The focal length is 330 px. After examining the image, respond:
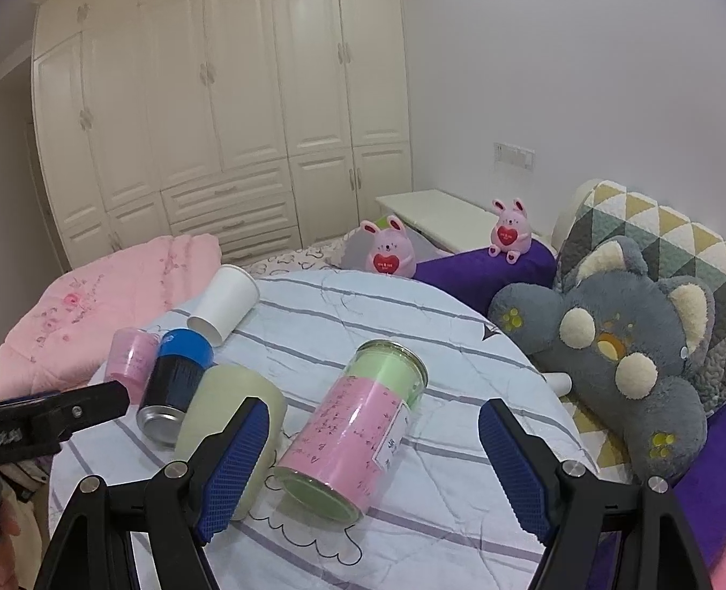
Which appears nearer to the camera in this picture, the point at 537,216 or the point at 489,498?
the point at 489,498

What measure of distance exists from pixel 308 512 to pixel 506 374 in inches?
8.72

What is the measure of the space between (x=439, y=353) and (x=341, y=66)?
1.902 metres

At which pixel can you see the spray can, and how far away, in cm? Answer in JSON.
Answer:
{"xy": [173, 387], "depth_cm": 24.7}

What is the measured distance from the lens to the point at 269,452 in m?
0.217

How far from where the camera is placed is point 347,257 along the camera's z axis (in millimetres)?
1336

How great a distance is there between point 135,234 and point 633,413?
2.318 metres

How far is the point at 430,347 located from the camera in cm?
34.1

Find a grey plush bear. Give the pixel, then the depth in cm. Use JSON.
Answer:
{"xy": [619, 347], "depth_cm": 51.4}

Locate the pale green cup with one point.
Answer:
(228,411)

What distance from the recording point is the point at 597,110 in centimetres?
72.7

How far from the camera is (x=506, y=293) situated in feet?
2.442

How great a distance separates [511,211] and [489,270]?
17.1 centimetres

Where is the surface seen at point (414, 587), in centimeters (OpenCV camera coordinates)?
(3.1, 17.9, 14.3)

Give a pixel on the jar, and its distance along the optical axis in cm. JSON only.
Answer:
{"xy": [354, 433], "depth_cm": 19.3}

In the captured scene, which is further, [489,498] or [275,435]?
[275,435]

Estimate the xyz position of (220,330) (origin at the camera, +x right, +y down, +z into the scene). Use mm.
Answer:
(-164, 39, 354)

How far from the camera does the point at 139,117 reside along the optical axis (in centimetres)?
133.7

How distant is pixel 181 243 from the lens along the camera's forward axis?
1.333 m

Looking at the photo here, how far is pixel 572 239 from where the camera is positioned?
770 millimetres

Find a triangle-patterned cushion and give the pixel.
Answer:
(700,267)

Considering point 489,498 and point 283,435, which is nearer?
point 489,498
